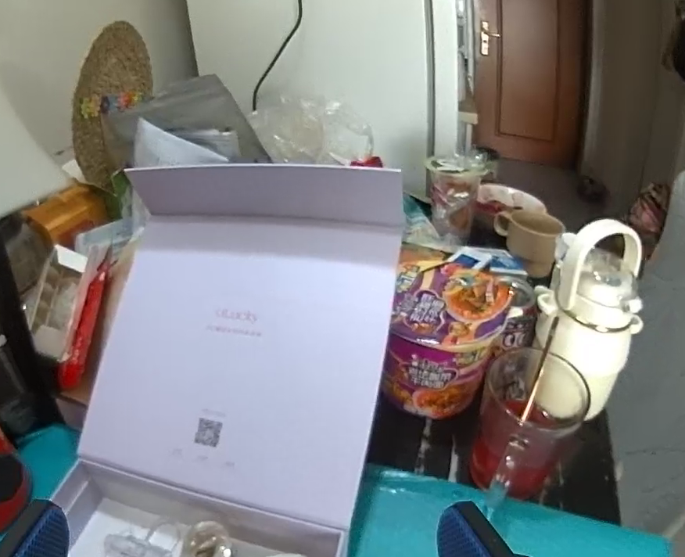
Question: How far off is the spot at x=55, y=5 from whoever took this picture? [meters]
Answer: Around 0.569 m.

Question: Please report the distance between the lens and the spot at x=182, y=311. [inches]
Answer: Its depth is about 14.1 in.

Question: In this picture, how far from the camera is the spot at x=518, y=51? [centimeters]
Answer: Maybe 319.4 cm.

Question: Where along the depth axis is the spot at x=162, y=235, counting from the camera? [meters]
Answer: Around 0.394 m.

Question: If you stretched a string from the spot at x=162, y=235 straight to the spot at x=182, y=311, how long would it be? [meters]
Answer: Around 0.080 m, point to point.

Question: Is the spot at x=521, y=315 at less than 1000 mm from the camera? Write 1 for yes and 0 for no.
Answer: 1

